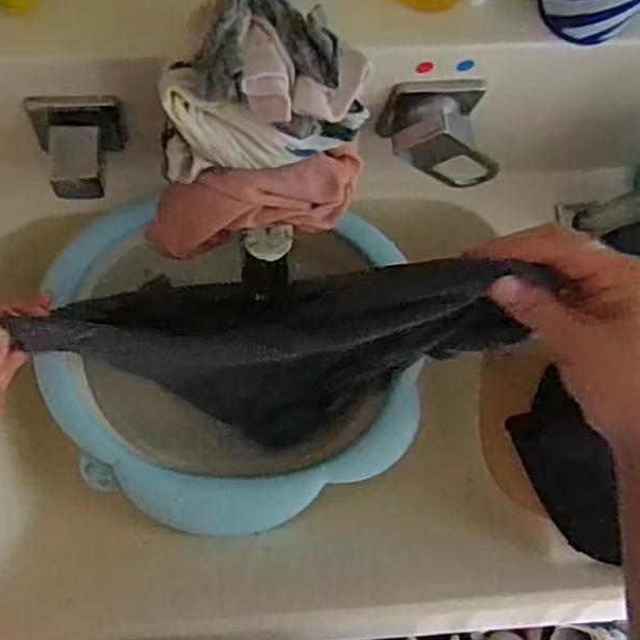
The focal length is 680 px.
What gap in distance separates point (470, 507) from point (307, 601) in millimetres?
174

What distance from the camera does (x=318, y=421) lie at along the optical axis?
1.913 ft

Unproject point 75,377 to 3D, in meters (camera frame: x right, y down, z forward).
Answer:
(-0.200, 0.047, 0.530)

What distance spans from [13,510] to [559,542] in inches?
17.34

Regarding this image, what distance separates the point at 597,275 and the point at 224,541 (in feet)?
1.207

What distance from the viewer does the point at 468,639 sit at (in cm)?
133.2

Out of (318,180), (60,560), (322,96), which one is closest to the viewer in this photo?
(322,96)

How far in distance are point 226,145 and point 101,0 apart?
244mm

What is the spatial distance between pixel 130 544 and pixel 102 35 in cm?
41.7

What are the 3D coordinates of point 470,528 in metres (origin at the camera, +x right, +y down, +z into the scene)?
(0.125, 0.178, 0.594)

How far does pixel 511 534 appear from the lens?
0.582m

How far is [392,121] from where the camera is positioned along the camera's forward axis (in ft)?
1.597

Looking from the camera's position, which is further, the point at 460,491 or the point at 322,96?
the point at 460,491

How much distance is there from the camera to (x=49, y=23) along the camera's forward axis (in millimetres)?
516

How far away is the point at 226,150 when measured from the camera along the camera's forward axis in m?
0.379

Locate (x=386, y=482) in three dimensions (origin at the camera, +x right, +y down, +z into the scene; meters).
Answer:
(0.058, 0.148, 0.623)

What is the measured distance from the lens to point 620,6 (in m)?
0.413

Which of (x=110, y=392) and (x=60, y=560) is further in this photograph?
(x=110, y=392)

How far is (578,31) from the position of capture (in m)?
0.432

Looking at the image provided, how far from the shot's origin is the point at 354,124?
0.388 m

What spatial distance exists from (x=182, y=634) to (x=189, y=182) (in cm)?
33.1

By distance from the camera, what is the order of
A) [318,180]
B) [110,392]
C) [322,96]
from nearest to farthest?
[322,96]
[318,180]
[110,392]

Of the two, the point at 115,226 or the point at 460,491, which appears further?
the point at 460,491
